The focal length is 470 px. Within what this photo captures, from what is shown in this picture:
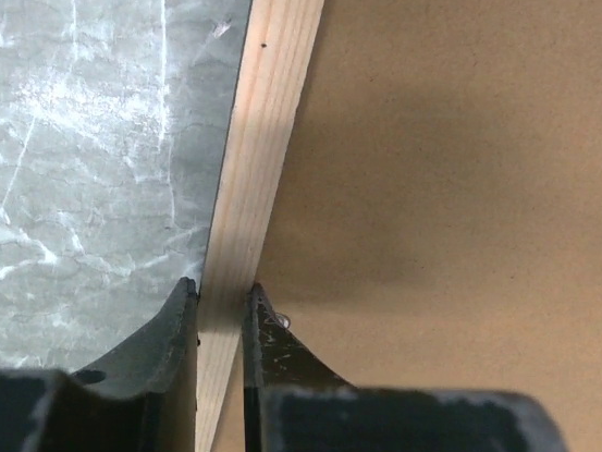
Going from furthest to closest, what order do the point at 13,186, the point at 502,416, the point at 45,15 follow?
1. the point at 13,186
2. the point at 45,15
3. the point at 502,416

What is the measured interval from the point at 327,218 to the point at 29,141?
9.1cm

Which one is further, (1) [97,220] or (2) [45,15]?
(1) [97,220]

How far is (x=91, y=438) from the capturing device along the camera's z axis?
3.5 cm

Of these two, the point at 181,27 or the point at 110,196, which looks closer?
the point at 181,27

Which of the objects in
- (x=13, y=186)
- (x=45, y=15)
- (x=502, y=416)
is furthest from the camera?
(x=13, y=186)

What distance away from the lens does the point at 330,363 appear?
6.97 inches

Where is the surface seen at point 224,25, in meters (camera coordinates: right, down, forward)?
(-0.019, -0.051, 0.118)

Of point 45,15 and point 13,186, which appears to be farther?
point 13,186

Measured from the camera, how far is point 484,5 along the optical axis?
0.118 m

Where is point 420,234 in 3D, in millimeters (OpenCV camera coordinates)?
(37, 3, 151)

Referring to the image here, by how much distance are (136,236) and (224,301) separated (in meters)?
0.047

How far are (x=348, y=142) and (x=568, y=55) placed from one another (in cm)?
5.8

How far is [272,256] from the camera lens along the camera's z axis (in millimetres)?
151

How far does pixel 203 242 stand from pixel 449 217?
77mm

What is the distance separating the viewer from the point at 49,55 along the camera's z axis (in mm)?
117

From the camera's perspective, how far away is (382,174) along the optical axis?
0.139 metres

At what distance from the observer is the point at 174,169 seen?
13.7cm

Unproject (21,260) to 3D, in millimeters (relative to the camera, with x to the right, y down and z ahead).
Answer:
(-95, 12, 149)

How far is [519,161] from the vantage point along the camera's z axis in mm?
140

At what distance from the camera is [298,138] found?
131 mm

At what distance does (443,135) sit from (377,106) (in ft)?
0.069
